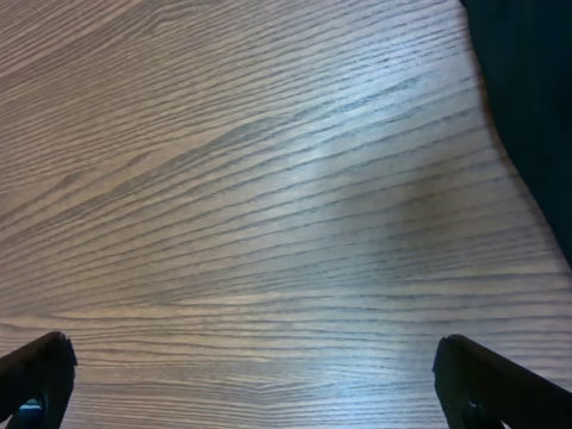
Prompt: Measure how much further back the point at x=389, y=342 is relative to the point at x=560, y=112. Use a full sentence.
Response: The additional distance from the camera to the point at x=389, y=342, beyond the point at x=560, y=112, is 66 mm.

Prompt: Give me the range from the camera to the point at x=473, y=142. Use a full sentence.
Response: The estimated depth of the point at x=473, y=142 from the camera is 226 mm.

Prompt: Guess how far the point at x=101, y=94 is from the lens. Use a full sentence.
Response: The estimated depth of the point at x=101, y=94 from the camera is 284 mm.

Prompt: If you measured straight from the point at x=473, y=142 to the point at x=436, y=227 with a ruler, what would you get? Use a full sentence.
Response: The point at x=436, y=227 lies at a distance from the point at x=473, y=142 of about 53 mm.

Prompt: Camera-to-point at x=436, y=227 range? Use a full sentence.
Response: Seen from the camera, the point at x=436, y=227 lies at a depth of 242 mm.

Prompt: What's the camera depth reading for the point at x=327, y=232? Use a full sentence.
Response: The point at x=327, y=232 appears at a camera distance of 261 mm.

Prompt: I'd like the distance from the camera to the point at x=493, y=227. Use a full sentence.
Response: The point at x=493, y=227 is at a depth of 233 mm.

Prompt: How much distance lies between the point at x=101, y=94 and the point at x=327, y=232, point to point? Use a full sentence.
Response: Between the point at x=101, y=94 and the point at x=327, y=232, the distance is 199 mm.

